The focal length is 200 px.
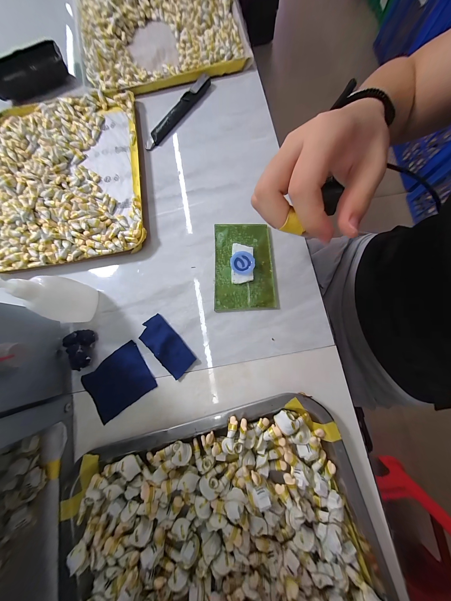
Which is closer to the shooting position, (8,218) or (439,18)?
(8,218)

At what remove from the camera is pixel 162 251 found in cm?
24.4

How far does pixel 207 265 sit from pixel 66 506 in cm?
26.8

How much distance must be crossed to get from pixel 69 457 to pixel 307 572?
0.765 feet

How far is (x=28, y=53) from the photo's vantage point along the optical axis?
286 millimetres

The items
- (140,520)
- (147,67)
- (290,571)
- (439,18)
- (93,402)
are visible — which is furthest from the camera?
(439,18)

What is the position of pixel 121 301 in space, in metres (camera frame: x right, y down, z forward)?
(-0.122, 0.002, 0.237)

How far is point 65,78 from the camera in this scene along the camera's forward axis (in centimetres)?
30.3

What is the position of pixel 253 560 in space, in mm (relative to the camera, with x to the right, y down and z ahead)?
(23, 216, 167)

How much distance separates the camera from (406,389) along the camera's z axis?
0.324 meters

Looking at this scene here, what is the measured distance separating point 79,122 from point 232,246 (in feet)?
0.909

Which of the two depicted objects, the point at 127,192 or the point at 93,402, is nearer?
the point at 93,402

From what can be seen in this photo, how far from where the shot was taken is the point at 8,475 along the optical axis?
0.569 ft

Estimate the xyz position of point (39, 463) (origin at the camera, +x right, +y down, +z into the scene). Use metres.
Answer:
(-0.171, 0.150, 0.185)

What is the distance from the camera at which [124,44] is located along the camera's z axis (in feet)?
0.992

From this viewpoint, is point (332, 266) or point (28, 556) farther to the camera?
point (332, 266)

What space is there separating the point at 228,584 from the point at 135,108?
0.537m

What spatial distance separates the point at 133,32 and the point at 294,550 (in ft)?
2.170

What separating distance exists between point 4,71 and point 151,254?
357 mm

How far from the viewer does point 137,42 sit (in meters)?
0.304

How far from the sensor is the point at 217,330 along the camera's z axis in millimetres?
227

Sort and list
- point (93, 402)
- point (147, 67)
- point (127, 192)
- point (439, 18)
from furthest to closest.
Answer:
point (439, 18) > point (147, 67) > point (127, 192) > point (93, 402)

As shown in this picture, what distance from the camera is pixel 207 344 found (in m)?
0.224
